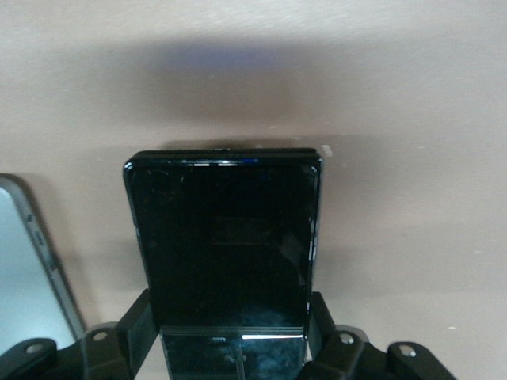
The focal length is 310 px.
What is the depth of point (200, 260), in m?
0.126
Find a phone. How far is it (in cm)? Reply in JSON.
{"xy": [226, 218], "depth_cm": 11.7}
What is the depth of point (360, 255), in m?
0.155
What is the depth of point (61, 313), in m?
0.170
